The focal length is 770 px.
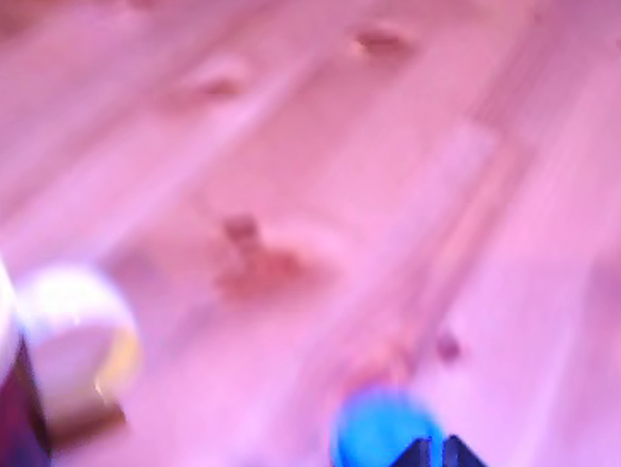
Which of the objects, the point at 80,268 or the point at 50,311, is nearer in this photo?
the point at 50,311

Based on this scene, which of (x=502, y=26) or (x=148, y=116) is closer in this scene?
(x=148, y=116)

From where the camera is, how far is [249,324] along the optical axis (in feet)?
1.018

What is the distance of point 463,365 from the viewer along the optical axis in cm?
29.9

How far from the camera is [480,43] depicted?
1.543 ft

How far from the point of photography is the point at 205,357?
0.298m

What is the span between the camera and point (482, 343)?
0.307 metres

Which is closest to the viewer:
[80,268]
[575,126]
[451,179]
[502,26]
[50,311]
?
[50,311]

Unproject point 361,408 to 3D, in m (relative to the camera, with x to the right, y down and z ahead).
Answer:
(0.016, 0.054, 0.236)

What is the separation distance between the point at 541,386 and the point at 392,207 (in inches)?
4.48

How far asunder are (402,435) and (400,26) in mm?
313

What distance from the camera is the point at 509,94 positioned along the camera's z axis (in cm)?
43.4

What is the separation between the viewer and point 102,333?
25.3 centimetres

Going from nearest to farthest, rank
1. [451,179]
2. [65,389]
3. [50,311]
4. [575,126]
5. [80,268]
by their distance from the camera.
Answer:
[50,311] → [65,389] → [80,268] → [451,179] → [575,126]

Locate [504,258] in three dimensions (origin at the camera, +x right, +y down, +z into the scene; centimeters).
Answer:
(8.7, 1.1, 34.2)

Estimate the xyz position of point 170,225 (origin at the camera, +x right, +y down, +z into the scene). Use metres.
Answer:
(-0.060, -0.003, 0.348)

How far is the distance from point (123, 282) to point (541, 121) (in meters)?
0.237

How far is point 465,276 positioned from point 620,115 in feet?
0.540

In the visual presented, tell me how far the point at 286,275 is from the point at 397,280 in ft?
0.155

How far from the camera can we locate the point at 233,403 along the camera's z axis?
0.284 metres

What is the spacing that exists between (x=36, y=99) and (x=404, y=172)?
185mm

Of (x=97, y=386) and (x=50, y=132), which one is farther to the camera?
(x=50, y=132)

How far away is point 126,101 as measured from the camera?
0.410m
